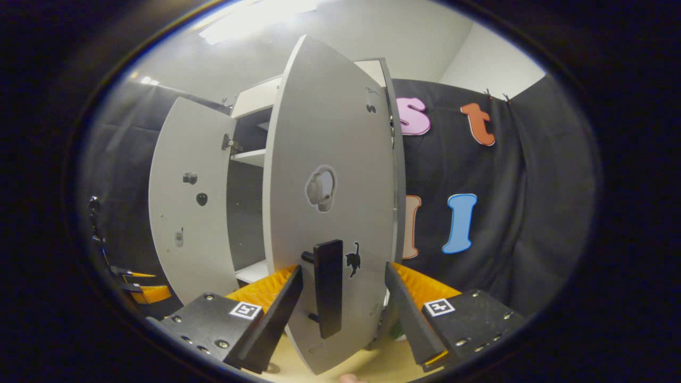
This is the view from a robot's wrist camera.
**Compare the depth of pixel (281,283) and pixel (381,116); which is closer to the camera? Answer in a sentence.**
Pretty sure it's pixel (281,283).

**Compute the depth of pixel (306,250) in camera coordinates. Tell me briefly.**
Depth: 0.160 meters.

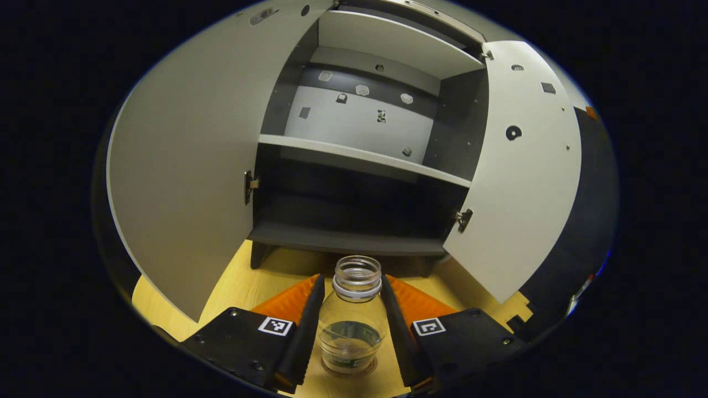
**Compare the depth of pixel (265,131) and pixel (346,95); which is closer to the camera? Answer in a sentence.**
Pretty sure it's pixel (265,131).

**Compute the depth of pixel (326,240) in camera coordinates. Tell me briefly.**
Depth: 0.330 meters.

